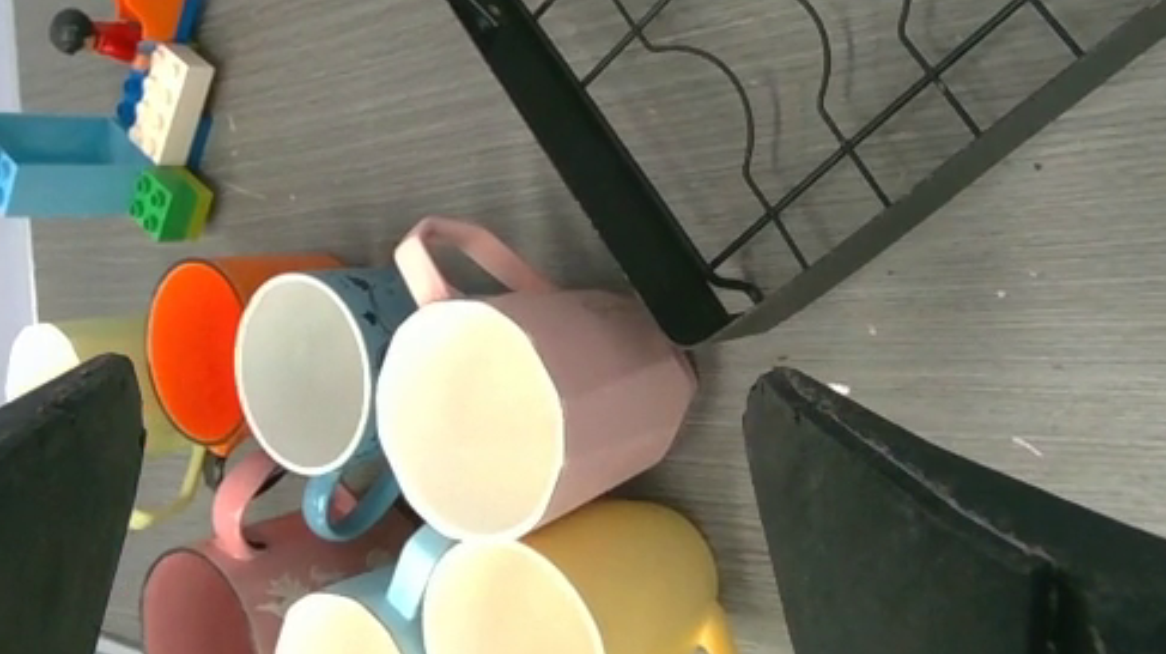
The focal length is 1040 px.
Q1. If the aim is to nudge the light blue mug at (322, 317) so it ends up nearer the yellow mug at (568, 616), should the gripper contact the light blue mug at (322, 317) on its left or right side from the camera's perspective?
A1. left

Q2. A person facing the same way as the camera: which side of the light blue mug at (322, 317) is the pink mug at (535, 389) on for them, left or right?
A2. right

